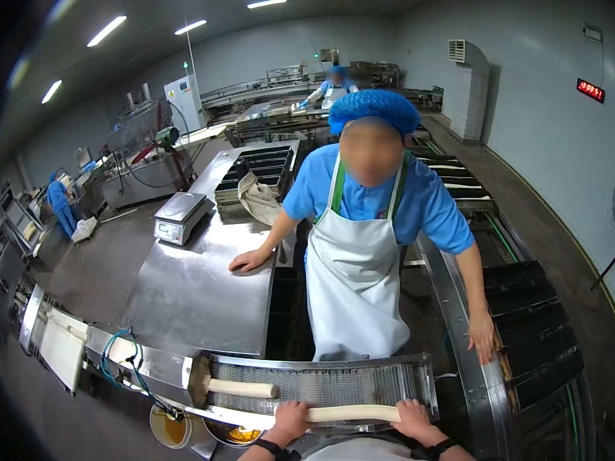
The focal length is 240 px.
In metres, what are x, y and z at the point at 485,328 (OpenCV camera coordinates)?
(0.518, 0.292, 0.507)

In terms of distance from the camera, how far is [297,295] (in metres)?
1.212

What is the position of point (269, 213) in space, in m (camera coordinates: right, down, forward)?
(-0.187, -0.083, 1.157)

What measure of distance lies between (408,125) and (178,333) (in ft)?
3.398

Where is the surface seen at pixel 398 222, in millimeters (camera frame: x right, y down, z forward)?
(277, -25, 689)

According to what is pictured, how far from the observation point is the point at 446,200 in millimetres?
615

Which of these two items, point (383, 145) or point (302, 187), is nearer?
point (383, 145)

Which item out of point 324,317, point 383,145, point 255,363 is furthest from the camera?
point 324,317

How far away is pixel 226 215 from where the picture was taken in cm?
129.9

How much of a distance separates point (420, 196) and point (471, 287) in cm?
32.5

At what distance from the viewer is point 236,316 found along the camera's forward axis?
0.806 meters

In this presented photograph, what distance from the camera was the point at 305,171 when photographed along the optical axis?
73.8 cm

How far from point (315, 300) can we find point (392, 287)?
313mm

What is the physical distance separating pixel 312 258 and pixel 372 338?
39.5cm

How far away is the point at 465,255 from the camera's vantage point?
60.8cm

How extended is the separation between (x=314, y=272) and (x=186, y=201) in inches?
32.73

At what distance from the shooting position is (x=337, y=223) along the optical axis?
71.3 centimetres

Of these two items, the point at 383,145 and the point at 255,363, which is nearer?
the point at 383,145

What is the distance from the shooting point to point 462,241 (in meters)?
0.614

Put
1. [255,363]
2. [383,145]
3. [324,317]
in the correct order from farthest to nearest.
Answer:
[324,317] → [255,363] → [383,145]

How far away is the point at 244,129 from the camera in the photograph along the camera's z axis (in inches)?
117.21

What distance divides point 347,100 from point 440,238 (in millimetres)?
502
